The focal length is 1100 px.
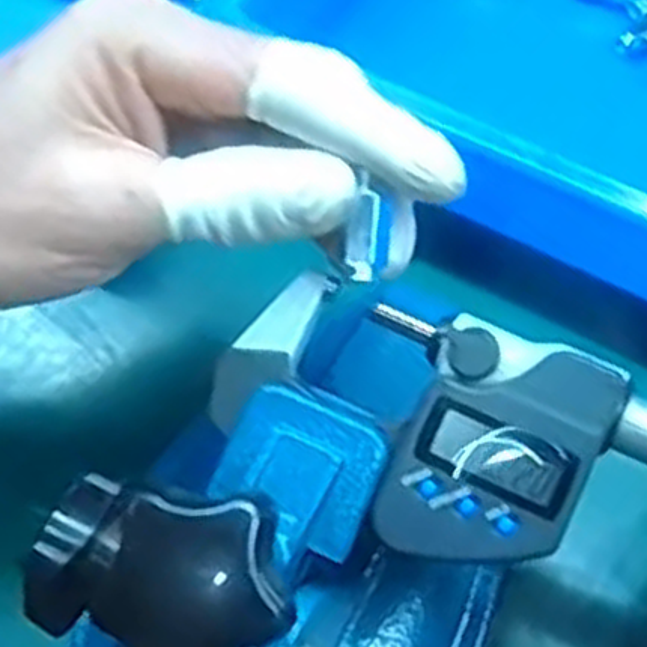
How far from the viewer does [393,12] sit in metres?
0.432

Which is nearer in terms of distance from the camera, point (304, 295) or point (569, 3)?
point (304, 295)

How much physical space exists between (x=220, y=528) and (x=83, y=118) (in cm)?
10.2

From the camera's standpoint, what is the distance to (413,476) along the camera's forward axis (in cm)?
25.3

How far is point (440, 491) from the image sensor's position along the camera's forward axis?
252mm

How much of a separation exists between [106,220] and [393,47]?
20.4 cm

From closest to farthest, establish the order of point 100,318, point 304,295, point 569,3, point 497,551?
point 497,551, point 304,295, point 100,318, point 569,3

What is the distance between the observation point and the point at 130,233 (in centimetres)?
26.3

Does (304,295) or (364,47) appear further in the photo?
(364,47)

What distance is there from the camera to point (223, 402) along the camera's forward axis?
0.276 metres

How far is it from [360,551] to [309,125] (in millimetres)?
115

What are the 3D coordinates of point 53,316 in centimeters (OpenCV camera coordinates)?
(-8.6, -0.3, 37.5)

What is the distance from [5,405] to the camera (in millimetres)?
368

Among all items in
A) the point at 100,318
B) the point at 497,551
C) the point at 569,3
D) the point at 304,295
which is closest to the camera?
the point at 497,551

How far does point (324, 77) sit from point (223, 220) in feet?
0.136

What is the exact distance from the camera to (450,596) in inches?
12.32

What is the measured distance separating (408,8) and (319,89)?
0.189 metres

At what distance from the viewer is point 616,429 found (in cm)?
25.2

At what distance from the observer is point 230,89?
0.260 metres

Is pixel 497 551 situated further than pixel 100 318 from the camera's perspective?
No

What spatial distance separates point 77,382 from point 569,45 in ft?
0.718

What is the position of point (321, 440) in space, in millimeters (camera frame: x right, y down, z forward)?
(0, 26, 262)

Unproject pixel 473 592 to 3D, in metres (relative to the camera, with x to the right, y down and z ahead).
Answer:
(0.042, 0.074, 0.314)
